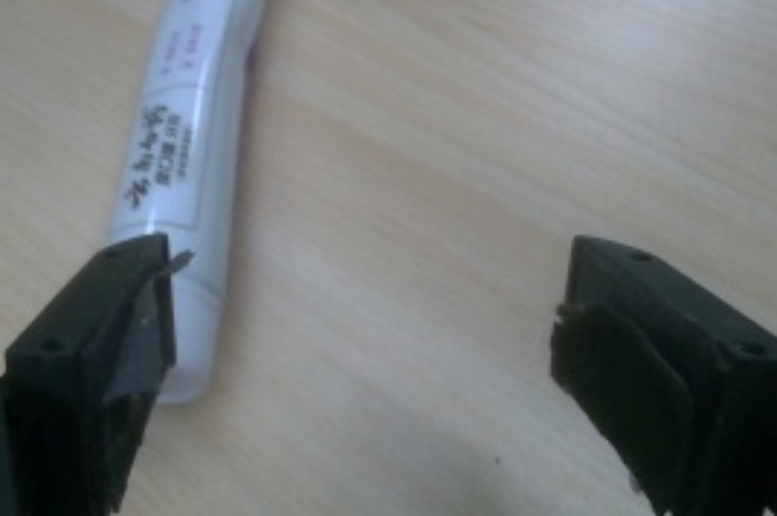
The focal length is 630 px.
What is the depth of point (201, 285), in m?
0.143
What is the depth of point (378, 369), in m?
0.154
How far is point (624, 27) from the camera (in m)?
0.212
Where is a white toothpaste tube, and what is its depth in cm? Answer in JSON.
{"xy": [175, 189], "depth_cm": 14.8}
